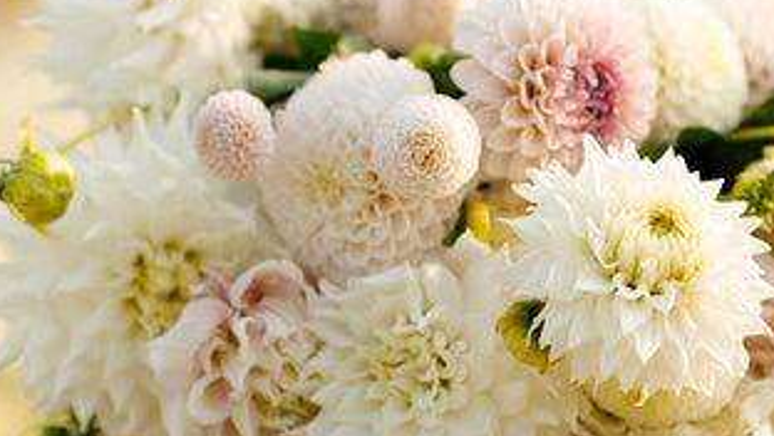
Can you tell how far the bouquet of flowers near <484, 251> is from the camera in cm? Answer in JSON. -> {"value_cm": 86}
I want to know how far the surface at <586, 261> is from the camera. Use cm. Answer in JSON. -> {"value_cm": 81}
Please compute the straight-line distance between the white dahlia flower near <115, 271> and the bouquet of flowers near <484, 251>. Use cm. Answer in JSON. -> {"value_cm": 15}
